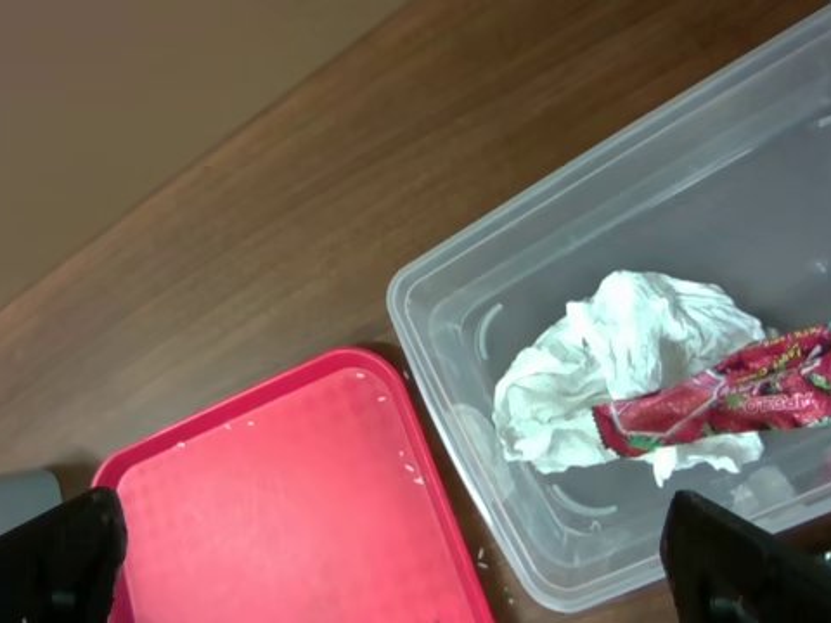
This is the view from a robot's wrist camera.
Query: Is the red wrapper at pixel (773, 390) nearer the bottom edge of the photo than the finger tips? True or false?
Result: False.
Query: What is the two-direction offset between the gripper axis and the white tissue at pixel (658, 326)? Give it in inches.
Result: The gripper should go 6 in right and 3 in down.
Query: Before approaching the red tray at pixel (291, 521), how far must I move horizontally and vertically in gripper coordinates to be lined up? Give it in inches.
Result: Aligning the claw with the red tray at pixel (291, 521) in the gripper's frame takes 3 in left and 10 in down.
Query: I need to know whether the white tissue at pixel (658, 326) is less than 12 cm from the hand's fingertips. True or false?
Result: false
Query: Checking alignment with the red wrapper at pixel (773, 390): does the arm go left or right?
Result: Hmm, right.
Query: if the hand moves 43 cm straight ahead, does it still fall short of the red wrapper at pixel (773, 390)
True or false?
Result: false
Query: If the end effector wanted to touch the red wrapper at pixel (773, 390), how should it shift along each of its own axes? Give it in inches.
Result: The hand-frame displacement from the fingertips to the red wrapper at pixel (773, 390) is 8 in right, 4 in down and 7 in forward.
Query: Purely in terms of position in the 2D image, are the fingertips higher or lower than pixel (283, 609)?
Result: In the 2D image, the fingertips appear higher than pixel (283, 609).
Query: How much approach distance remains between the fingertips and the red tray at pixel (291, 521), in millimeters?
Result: The red tray at pixel (291, 521): 238 mm.
